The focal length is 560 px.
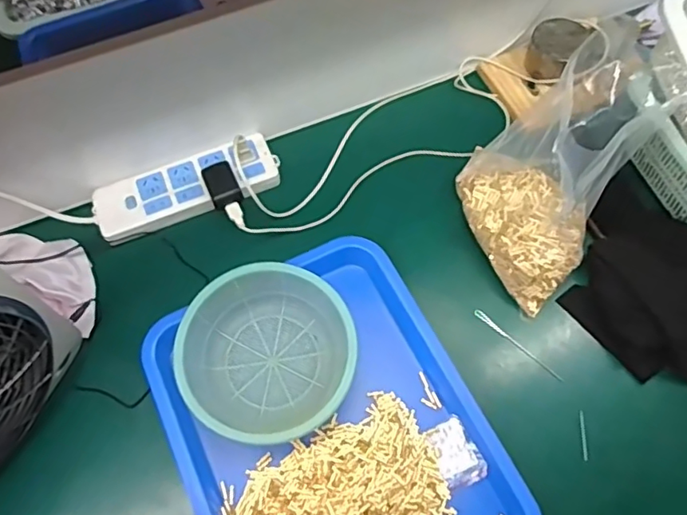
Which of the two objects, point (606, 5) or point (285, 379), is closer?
point (285, 379)

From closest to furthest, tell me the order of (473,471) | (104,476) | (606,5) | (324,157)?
(473,471), (104,476), (324,157), (606,5)

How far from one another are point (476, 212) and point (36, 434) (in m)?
0.58

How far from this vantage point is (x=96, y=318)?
681mm

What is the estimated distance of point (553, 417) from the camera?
0.63m

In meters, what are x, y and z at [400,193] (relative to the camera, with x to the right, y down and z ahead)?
(0.074, -0.083, 0.735)

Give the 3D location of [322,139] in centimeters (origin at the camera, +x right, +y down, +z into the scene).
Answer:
(-3.0, -16.8, 80.0)

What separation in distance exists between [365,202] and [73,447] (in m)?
0.47

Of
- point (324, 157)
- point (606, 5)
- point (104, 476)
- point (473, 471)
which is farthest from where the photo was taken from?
point (606, 5)

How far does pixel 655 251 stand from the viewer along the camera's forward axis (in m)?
0.68

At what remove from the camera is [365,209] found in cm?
74.0

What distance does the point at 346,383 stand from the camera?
0.58 m

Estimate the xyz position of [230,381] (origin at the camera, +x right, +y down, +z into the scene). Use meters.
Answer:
(-0.128, 0.141, 0.637)

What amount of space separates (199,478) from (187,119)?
17.90 inches

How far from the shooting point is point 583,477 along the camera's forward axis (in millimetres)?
604

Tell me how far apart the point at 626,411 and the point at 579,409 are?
0.162 ft

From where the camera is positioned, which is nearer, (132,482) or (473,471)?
(473,471)

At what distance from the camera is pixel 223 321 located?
0.66 meters

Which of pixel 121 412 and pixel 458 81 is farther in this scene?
pixel 458 81

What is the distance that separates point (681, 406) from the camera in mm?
633

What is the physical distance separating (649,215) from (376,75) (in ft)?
1.31

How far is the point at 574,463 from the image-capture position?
61.1 centimetres

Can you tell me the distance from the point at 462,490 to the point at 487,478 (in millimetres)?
28
